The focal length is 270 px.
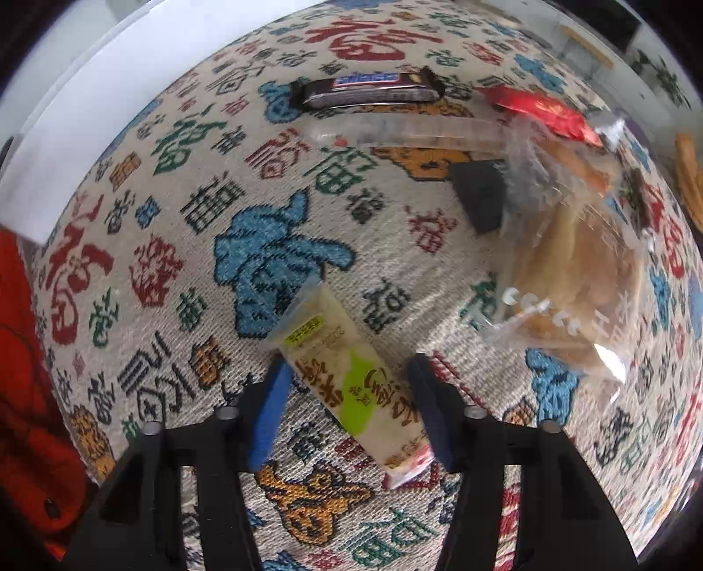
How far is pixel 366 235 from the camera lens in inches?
5.48

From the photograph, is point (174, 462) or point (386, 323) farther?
point (386, 323)

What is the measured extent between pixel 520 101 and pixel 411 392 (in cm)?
21.0

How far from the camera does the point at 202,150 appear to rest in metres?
0.16

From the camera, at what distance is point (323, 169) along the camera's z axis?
0.15 meters

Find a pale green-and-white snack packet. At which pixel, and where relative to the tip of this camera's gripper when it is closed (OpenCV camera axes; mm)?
[351, 387], offset (0, 6, -15)

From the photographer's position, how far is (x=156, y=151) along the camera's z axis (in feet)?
0.53

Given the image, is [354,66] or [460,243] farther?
[354,66]

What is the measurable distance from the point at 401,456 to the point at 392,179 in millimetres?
146

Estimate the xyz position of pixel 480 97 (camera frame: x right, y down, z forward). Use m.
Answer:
(0.109, -0.160, 0.162)

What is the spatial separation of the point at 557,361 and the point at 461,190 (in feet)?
0.39

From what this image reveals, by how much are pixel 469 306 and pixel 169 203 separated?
19.7 cm

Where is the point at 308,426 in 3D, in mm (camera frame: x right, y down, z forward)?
(-19, 66, 120)

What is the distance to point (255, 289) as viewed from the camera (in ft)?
0.44

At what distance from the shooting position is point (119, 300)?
0.14m

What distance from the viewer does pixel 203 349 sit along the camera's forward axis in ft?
0.42

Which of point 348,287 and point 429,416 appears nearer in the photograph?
point 429,416

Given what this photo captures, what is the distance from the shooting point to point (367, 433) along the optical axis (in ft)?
0.36
